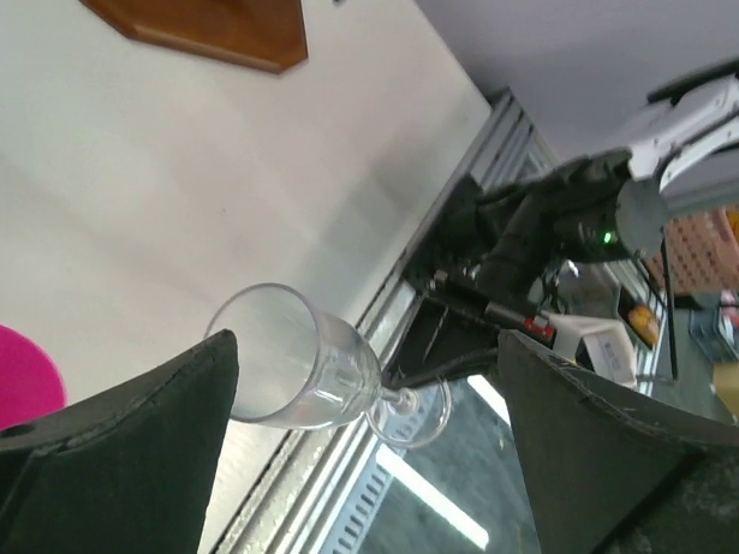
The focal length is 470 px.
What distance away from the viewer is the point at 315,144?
1.692ft

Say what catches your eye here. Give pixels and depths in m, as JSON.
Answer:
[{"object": "bowl", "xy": [15, 380], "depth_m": 0.208}]

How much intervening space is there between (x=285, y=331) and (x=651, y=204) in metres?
0.300

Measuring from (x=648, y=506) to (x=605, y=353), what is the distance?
276 millimetres

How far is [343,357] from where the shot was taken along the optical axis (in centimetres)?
19.4

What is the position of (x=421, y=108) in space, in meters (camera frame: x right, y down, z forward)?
(0.070, -0.227, 0.633)

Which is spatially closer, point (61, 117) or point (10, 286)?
point (10, 286)

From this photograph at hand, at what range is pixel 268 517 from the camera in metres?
0.409

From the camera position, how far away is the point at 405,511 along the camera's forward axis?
0.494 m

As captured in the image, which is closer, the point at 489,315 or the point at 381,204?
the point at 489,315

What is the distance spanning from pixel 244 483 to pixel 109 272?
21.0cm

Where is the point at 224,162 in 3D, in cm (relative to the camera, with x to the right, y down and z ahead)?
(-13.8, -10.9, 44.7)

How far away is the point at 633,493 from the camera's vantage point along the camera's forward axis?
2.80 inches

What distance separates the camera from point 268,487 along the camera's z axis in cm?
41.4

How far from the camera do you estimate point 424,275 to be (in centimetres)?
56.5

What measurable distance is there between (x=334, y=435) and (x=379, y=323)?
5.05 inches

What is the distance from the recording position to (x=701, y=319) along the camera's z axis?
2694 millimetres
